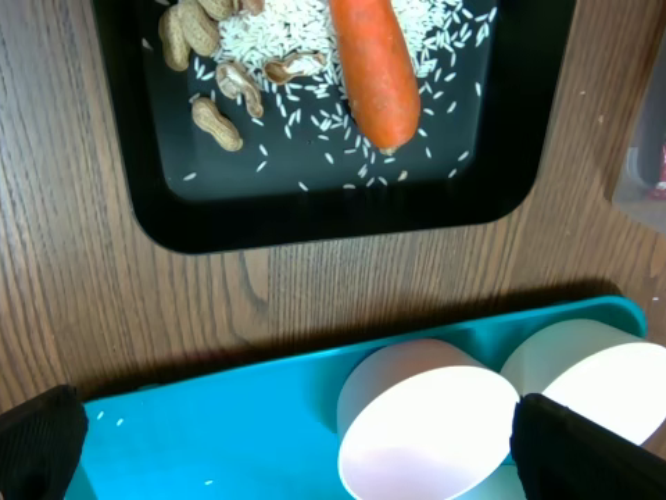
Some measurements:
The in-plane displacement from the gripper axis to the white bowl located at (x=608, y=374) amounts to 19.5cm to the right and 12.1cm down.
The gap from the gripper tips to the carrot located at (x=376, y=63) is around 14.8cm.
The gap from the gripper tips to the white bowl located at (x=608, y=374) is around 27.3cm.
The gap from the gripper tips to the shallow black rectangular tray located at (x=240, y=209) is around 14.8cm.
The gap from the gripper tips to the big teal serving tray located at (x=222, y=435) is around 23.0cm.
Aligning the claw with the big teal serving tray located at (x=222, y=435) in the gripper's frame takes 5.1cm to the left and 17.0cm down.
